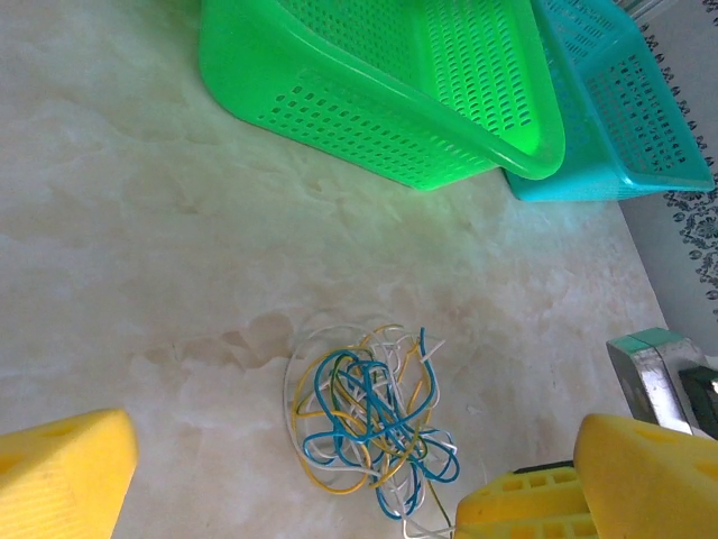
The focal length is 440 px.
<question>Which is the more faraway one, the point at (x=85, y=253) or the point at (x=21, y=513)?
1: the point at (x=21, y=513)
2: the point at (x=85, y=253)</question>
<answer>2</answer>
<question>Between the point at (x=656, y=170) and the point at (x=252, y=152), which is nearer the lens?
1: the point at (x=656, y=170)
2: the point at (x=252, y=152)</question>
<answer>2</answer>
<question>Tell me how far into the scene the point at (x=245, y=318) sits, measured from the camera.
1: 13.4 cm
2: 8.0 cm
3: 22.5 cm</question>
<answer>3</answer>
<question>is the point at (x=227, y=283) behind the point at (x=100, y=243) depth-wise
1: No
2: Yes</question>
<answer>2</answer>
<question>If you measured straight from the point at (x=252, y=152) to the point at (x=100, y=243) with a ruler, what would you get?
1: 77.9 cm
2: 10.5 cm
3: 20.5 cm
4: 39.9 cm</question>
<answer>2</answer>
